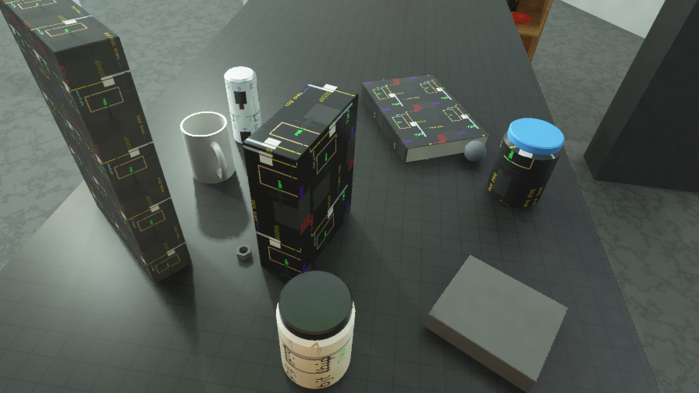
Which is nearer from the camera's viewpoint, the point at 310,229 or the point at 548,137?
the point at 310,229

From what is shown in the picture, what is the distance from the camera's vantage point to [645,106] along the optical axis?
1784 mm

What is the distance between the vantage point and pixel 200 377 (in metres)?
0.480

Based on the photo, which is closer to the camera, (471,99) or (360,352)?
(360,352)

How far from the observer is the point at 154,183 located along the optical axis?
484mm

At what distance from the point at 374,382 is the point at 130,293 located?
0.332 meters

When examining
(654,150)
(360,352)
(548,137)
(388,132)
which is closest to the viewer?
(360,352)

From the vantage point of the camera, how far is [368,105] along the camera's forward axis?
914mm

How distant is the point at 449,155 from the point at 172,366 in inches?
22.51

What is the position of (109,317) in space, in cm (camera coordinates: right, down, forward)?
(-29.7, 15.0, 52.9)

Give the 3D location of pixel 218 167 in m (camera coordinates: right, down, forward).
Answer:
(-0.215, -0.048, 0.701)

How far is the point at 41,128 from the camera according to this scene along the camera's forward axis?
2.164 meters

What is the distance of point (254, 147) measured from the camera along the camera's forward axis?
0.450 m

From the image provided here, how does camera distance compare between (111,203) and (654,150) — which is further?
(654,150)

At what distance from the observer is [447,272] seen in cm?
60.5

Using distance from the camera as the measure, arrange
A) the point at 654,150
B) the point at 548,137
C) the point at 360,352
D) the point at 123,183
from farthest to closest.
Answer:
1. the point at 654,150
2. the point at 548,137
3. the point at 360,352
4. the point at 123,183

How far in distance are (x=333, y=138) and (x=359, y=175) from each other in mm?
246

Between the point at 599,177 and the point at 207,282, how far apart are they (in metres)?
2.039

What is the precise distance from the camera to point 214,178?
2.334 ft

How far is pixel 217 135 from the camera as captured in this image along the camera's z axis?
0.665m

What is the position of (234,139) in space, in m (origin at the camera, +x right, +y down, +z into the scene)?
(-0.218, -0.107, 0.811)

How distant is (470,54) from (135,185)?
0.946 meters

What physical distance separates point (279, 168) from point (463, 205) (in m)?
0.369
